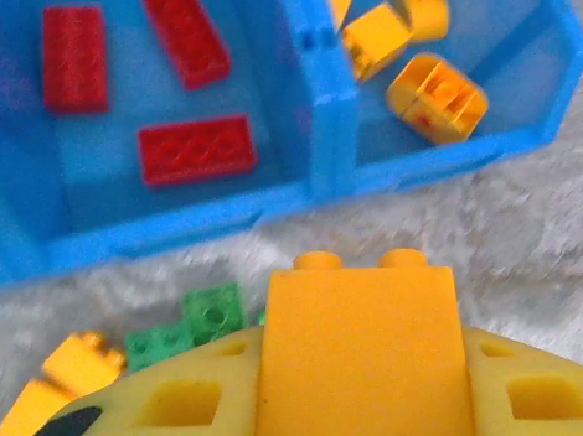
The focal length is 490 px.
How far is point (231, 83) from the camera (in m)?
0.327
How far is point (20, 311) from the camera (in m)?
0.264
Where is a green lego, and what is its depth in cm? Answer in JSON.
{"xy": [212, 310], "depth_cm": 27.0}
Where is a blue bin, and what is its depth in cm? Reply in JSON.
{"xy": [52, 197], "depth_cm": 25.6}
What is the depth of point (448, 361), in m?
0.073
